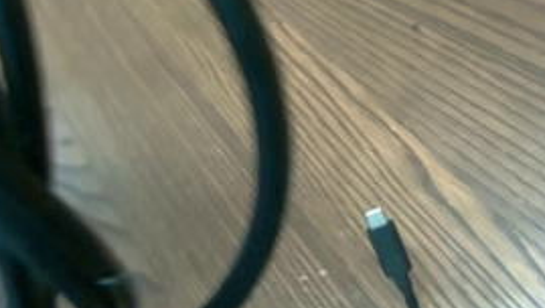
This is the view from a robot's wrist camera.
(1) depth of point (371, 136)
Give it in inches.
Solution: 14.5 in
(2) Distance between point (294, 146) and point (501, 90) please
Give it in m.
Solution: 0.119 m
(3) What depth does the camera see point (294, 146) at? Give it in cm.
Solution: 38.8 cm
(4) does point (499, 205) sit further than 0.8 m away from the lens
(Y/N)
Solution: N
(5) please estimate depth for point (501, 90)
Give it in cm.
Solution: 34.9 cm
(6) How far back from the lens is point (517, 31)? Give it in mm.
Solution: 359 mm
